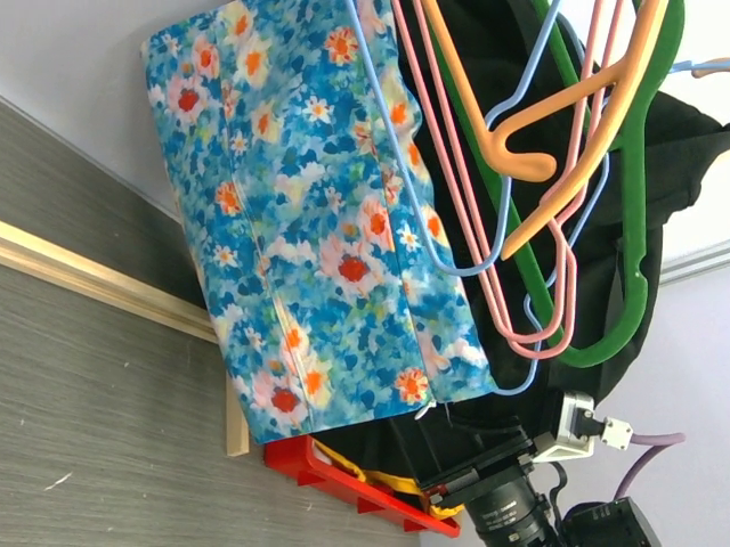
Estimate depth: the point at (197, 370). [inches] Answer: It's about 19.2 inches away.
Which one is less deep in the scene, the point at (215, 492) or the point at (38, 388)? Answer: The point at (38, 388), I think.
Is the point at (169, 303) in front of the point at (647, 411), as seen from the camera? Answer: Yes.
Which one is closer up, the point at (135, 488) or the point at (8, 164)? Answer: Pretty sure it's the point at (8, 164).
